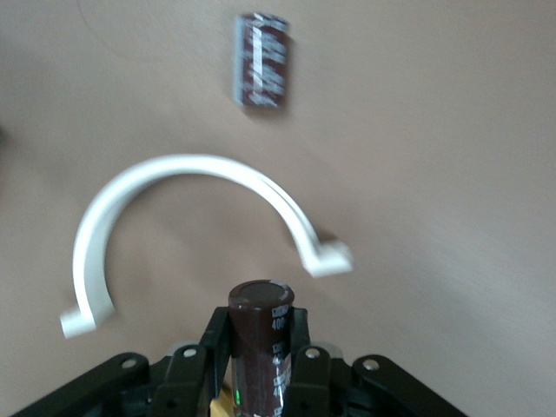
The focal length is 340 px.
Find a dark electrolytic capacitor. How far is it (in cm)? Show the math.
Position in the image: (261, 34)
Edge pixels: (235, 59), (285, 61)
Span in the image = sqrt((285 - 235)^2 + (61 - 59)^2) = 50 px
True span: about 2.7 cm
Distance = focal length * true span / span in the image = 340 * 2.7 / 50 = 18.4 cm
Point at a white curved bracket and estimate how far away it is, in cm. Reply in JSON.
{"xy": [327, 258], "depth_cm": 20.6}
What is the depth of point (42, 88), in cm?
22.0
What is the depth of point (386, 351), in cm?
24.0
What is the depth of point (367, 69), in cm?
20.4
